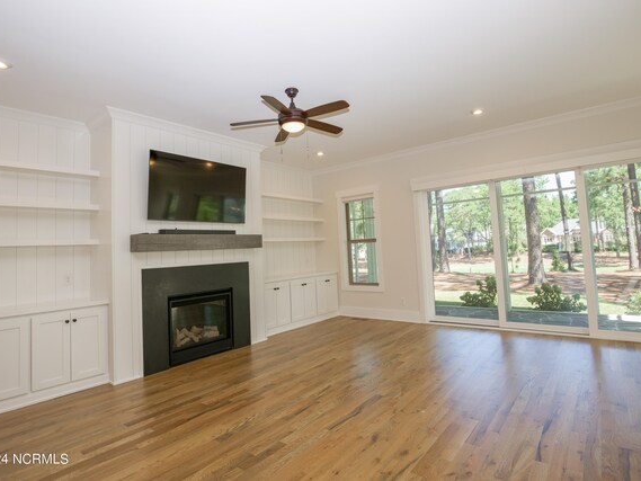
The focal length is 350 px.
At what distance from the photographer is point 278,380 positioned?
350 centimetres

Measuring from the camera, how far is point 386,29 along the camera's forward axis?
2.59m

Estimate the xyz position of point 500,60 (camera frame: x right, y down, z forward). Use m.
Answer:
(1.61, -1.61, 3.07)

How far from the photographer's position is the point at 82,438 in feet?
8.44

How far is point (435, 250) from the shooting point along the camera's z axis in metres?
5.80

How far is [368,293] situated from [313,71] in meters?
4.18

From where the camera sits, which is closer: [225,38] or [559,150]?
[225,38]

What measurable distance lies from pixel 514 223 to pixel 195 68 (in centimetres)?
457

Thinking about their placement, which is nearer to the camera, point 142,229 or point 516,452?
point 516,452

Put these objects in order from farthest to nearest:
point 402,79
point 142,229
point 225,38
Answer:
point 142,229
point 402,79
point 225,38

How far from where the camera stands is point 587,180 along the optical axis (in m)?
4.46

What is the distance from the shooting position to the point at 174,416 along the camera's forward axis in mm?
2833

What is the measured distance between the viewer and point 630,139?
4085mm

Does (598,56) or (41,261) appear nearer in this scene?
(598,56)

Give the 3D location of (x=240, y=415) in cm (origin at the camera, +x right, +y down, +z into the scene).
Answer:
(-64, 139, 279)

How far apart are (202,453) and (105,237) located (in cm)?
262

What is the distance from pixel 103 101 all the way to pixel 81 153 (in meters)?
0.91

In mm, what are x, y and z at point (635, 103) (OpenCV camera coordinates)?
(3718, -1619, 4026)

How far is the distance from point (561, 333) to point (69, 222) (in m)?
6.28

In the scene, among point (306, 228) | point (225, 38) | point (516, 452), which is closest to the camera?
point (516, 452)

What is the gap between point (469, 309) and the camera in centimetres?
549

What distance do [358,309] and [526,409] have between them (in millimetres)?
3936

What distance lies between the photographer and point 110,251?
12.2ft
